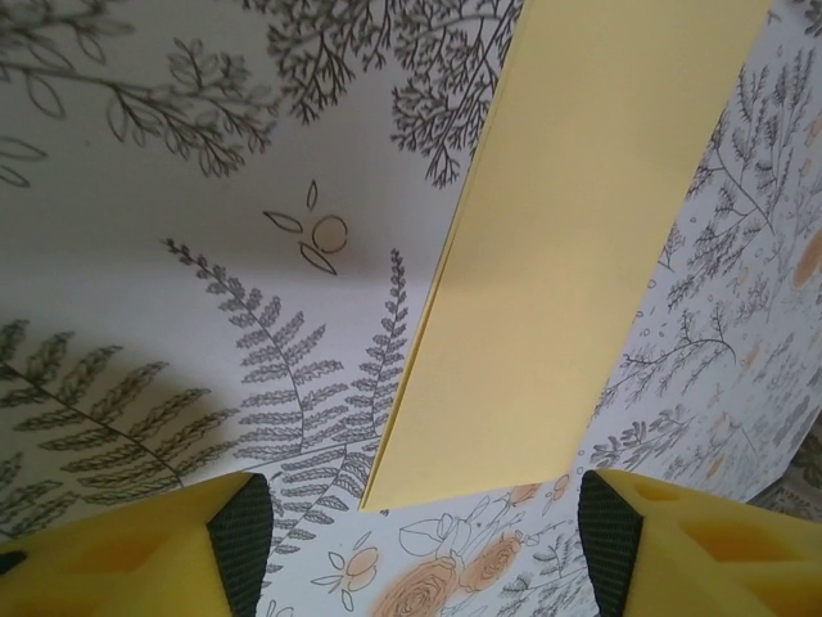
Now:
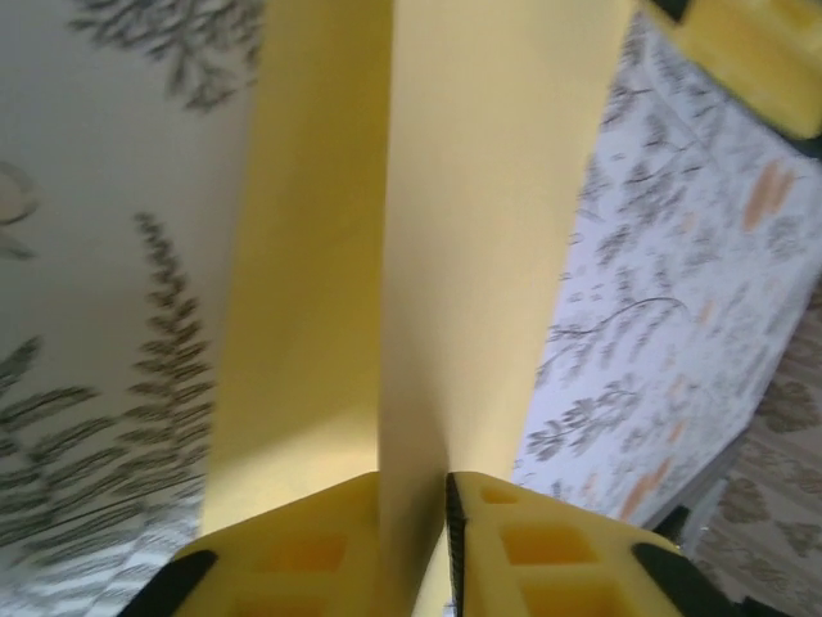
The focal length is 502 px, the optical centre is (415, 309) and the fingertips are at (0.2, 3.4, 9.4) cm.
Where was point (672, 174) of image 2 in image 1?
[734, 234]
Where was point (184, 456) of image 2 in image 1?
[374, 420]
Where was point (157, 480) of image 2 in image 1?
[357, 434]
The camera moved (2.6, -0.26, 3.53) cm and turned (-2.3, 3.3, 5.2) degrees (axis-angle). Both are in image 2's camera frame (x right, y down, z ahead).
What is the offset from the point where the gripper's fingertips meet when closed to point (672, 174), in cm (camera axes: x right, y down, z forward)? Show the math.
Same point in image 1: (734, 234)
Lens distortion: small, but the shift is too small to rely on once the turn is undone
Estimated depth ≈ 17.9 cm
Right of the camera ≈ 9.3 cm
Down from the camera ≈ -4.9 cm
From the fingertips = (right, down, depth) - fingertips = (9.3, -4.9, 17.9) - (0.2, 3.4, 9.4) = (9.1, -8.3, 8.5) cm
If I closed now, would that point be between the fingertips? no
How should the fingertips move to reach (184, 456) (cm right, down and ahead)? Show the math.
Same point in image 1: (374, 420)
Lens distortion: small
Without the rotation = (374, 420) rotated by (2.3, -3.3, -5.2) degrees = (355, 404)
Shift in x = 355 - 184 = 171 px
Pixels from centre = 355 - 415 = -60 px
Depth = (focal length × move right - pixels from centre × move ahead) / shift = (502 × 2.6 - (-60) × 3.53) / 171 = (1305.2 - (-211.8)) / 171 = 1517 / 171 = 8.9 cm
Right of the camera = (x - centre x) × depth / focal length = (184 - 415) × 8.9 / 502 = -4.1 cm
Down from the camera = (y - centre y) × depth / focal length = (456 - 309) × 8.9 / 502 = 2.6 cm
From the fingertips = (right, down, depth) - fingertips = (-4.1, 2.6, 8.9) - (0.2, 3.4, 9.4) = (-4.3, -0.8, -0.5) cm
If I closed now, would that point be between the fingertips? maybe
